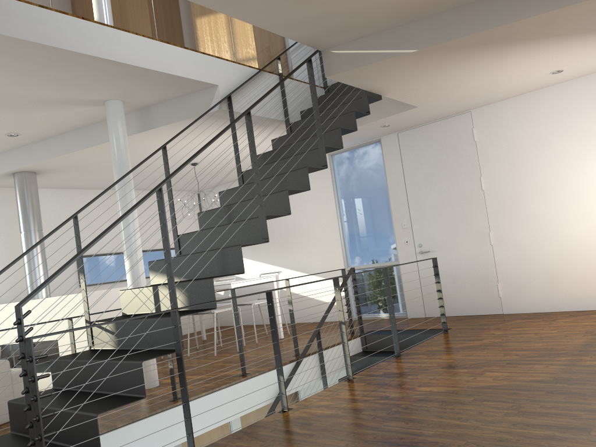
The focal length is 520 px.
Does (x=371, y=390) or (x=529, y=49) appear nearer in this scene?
(x=371, y=390)

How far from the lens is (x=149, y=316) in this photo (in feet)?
9.38

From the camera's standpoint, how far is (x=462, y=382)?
10.1 ft

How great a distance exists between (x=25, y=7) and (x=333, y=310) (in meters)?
4.87

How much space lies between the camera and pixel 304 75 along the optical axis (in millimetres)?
5405

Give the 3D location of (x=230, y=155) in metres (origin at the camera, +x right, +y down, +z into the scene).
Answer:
(-0.79, -0.96, 6.06)

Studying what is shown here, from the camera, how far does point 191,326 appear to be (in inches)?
310

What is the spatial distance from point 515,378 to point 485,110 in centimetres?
333

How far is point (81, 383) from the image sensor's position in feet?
9.01

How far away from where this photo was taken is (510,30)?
3499 mm

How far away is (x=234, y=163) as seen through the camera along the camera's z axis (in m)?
6.56

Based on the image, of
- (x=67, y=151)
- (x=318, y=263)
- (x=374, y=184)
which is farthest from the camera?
(x=318, y=263)

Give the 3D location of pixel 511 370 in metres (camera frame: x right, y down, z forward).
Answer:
(1.32, 0.83, 3.20)

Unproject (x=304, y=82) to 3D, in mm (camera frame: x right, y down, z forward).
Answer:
(68, -1572, 5266)

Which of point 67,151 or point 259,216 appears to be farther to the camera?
point 67,151

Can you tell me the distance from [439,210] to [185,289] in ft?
12.1

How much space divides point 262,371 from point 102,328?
1.59 meters

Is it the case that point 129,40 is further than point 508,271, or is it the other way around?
point 508,271

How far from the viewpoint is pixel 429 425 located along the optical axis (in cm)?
243

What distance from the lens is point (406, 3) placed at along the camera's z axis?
131 inches

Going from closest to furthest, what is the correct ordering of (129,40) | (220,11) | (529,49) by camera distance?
1. (220,11)
2. (129,40)
3. (529,49)

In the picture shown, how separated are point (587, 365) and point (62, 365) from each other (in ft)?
9.98

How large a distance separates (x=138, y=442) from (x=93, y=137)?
2884 mm
